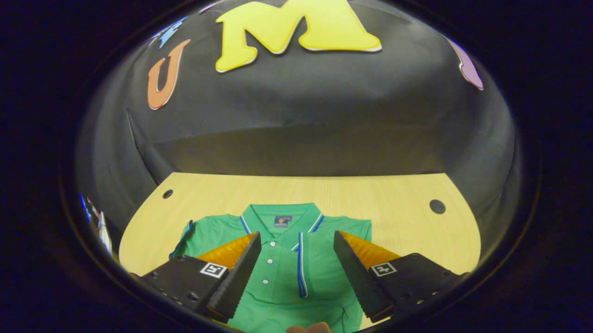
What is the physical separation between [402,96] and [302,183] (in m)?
0.343

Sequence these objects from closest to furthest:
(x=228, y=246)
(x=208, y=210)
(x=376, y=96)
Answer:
(x=228, y=246), (x=376, y=96), (x=208, y=210)

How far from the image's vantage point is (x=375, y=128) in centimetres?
26.6

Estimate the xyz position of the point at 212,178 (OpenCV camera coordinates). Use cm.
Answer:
(-29.6, 3.3, 45.9)

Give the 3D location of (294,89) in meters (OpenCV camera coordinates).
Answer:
(-0.005, -0.171, 0.238)

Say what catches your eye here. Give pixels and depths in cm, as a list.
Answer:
- green shirt (287, 263): 20.9 cm
- tabletop (394, 199): 31.0 cm

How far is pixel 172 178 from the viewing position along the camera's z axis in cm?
49.2

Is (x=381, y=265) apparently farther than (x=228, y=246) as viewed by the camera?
No

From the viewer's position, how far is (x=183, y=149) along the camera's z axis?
0.394 m

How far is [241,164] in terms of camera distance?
414 mm

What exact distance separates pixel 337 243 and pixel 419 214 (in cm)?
27.5

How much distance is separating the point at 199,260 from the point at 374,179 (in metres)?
0.428

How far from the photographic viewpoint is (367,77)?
0.632 feet

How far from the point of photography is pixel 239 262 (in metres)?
0.081

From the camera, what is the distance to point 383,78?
18.5 cm

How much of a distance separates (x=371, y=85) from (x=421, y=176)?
0.364 m

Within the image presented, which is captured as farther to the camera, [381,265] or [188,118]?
[188,118]

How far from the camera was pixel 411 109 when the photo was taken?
0.210m
